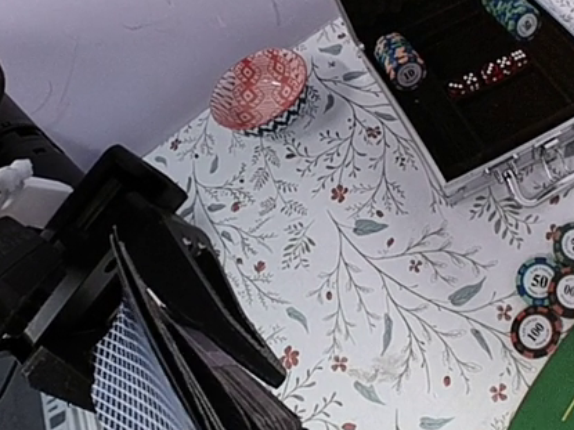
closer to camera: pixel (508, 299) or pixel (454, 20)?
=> pixel (508, 299)
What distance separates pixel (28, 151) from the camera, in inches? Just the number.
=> 7.0
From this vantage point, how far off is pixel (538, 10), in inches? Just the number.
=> 16.5
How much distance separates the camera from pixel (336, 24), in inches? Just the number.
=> 22.8
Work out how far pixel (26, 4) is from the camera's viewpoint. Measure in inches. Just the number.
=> 18.2
